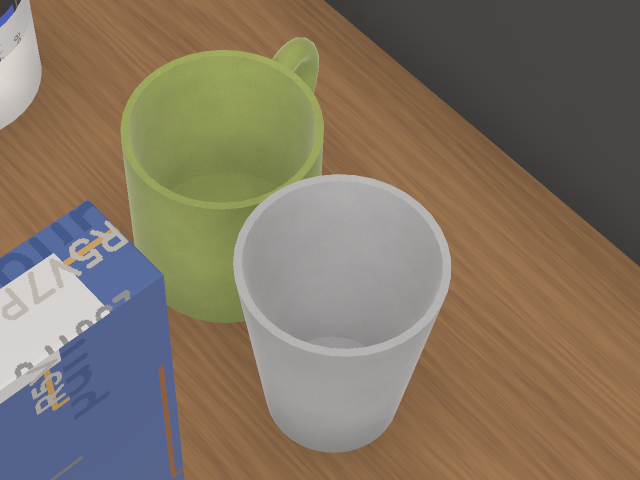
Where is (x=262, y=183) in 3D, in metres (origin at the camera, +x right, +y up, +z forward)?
(-0.025, 0.024, 0.646)

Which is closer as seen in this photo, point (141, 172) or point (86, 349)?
point (86, 349)

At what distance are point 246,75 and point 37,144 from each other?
0.12 meters

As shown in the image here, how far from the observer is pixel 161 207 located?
21.89 inches

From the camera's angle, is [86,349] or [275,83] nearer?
[86,349]

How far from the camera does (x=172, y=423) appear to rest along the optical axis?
47.7cm

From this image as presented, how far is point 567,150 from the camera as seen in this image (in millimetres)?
626

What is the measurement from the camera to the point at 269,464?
1.889 feet

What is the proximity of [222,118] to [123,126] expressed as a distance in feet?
0.21

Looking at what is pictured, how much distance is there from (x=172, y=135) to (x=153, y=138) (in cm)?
1.3

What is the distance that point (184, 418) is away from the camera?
0.59 m

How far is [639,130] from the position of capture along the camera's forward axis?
0.58 metres

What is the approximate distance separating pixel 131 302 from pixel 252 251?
5.08 inches

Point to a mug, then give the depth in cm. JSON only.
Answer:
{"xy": [215, 155], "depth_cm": 63.8}

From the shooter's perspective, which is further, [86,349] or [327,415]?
[327,415]

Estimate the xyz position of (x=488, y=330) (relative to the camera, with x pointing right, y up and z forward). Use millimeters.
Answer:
(69, -37, 613)

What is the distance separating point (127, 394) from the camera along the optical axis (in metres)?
0.44

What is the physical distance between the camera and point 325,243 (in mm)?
561
